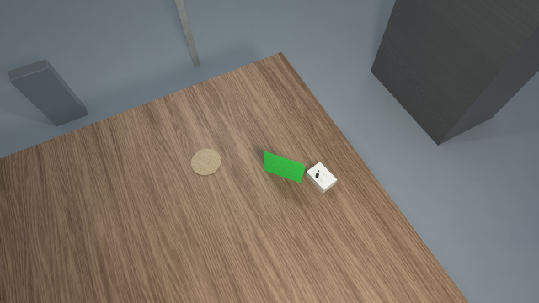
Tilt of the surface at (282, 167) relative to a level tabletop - 90°
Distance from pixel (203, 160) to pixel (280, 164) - 24.6 cm
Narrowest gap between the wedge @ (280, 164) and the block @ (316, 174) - 0.9 cm
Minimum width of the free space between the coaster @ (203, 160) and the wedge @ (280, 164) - 13.5 cm
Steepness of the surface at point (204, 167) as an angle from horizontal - 0°
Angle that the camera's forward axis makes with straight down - 30°
